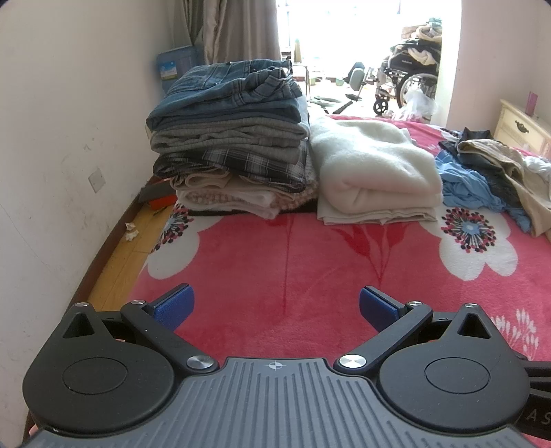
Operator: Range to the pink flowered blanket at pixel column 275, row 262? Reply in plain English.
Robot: It's about 0.378 m away.
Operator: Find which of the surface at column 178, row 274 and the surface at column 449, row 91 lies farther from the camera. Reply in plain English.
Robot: The surface at column 449, row 91 is further away.
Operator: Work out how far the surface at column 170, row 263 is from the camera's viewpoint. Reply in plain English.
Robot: The surface at column 170, row 263 sits about 0.391 m away.
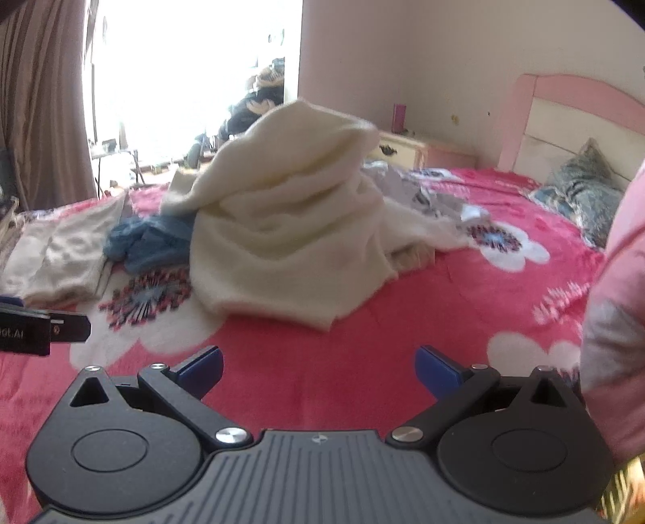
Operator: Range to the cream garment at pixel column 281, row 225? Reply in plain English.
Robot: It's about 0.347 m away.
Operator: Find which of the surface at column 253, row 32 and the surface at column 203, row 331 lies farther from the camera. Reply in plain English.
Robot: The surface at column 253, row 32 is further away.
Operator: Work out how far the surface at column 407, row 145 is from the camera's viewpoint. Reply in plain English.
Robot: The surface at column 407, row 145 sits about 1.287 m away.
